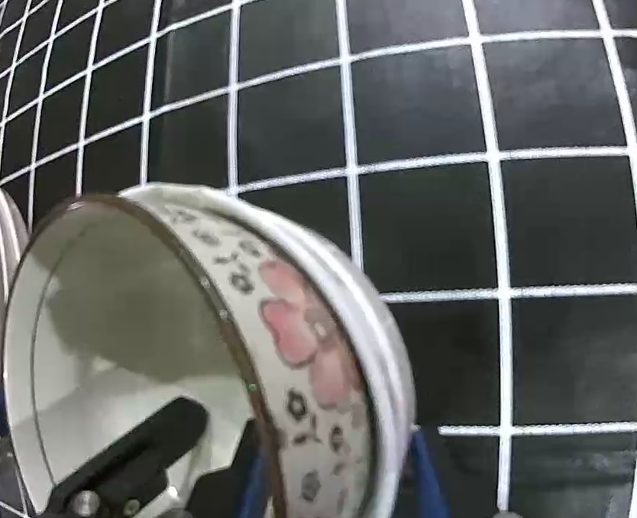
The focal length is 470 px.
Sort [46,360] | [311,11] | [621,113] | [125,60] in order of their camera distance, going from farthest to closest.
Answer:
[125,60] > [311,11] > [46,360] > [621,113]

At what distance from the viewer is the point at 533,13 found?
12.9cm

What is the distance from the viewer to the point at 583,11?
0.401 feet

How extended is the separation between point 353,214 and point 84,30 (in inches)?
7.80

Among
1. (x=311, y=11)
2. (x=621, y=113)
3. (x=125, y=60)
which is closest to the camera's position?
(x=621, y=113)

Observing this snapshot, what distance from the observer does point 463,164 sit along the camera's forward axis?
13.7 cm

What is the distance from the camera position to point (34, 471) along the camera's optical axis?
12.9 centimetres

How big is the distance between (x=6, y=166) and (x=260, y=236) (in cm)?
23.1

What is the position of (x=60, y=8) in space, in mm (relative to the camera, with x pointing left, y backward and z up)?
(164, -234, 165)

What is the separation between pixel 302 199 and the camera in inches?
6.18

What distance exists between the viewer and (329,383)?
92mm

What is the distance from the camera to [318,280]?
105mm

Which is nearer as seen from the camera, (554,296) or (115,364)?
(554,296)

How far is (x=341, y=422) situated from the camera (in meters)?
0.092

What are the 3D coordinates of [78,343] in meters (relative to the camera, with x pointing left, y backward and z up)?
(0.083, -0.145, -0.027)

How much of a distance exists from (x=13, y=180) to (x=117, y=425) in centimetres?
17.6

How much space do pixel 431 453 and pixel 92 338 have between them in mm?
117

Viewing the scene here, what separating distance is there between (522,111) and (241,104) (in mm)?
100

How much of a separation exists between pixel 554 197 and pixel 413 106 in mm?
53

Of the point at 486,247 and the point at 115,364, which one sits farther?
the point at 115,364

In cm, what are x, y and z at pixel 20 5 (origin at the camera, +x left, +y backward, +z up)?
(22.4, -26.2, 19.9)

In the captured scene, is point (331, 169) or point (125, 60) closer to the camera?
point (331, 169)

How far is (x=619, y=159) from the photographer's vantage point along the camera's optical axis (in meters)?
0.117
